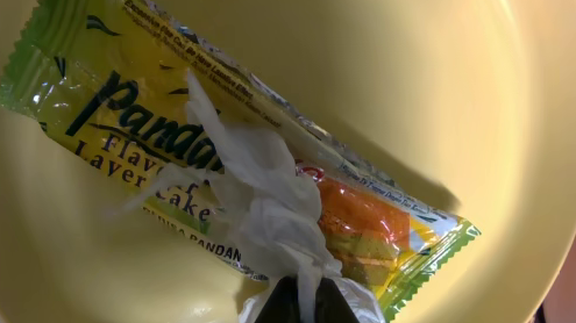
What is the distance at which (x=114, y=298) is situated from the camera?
0.361 ft

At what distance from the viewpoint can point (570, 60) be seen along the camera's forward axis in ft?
0.398

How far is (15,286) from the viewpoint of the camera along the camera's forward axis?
8.9cm

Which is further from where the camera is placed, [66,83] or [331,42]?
[331,42]

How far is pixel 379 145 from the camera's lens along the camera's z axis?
0.416 ft

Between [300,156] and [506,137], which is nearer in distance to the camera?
[300,156]

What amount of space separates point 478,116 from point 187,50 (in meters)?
0.101

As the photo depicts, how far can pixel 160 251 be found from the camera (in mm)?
111

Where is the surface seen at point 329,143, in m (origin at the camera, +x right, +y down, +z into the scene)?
(0.012, -0.005, 0.109)

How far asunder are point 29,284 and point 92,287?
0.018 m

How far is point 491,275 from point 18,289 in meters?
0.145

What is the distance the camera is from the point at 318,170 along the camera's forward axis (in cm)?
10.8

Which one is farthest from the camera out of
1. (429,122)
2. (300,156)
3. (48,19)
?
(429,122)

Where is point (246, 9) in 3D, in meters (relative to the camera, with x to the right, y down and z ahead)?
(-0.012, -0.045, 0.112)

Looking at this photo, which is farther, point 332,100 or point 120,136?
point 332,100

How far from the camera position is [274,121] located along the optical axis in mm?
103

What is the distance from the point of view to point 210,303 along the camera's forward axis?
0.117 m

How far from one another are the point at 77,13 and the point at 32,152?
0.037 m

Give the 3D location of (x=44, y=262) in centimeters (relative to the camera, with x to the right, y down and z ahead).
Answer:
(-6.2, 2.6, 9.8)

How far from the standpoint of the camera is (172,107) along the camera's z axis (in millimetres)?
97

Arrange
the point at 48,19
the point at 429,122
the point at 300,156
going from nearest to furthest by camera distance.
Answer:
the point at 48,19, the point at 300,156, the point at 429,122

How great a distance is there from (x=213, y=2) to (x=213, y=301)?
89mm

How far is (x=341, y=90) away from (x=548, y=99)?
0.074 meters
